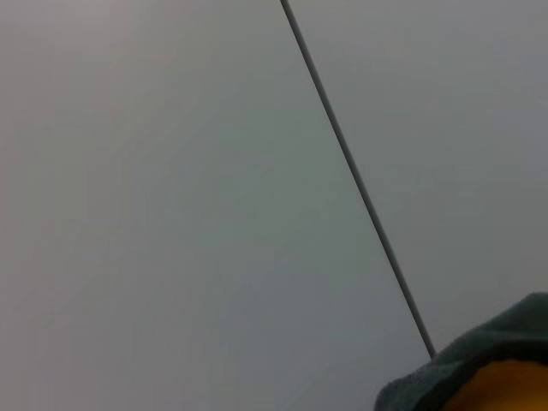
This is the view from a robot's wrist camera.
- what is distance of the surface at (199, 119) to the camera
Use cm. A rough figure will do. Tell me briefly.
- Around 31 cm.
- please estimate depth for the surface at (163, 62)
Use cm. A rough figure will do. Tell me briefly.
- Looks like 32 cm.
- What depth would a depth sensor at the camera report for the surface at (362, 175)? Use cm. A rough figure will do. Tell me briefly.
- Depth: 32 cm.
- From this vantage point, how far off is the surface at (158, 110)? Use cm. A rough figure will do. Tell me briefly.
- The camera is 31 cm from the surface at (158, 110).
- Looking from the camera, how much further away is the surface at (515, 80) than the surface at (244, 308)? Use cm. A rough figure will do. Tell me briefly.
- Around 5 cm deeper.
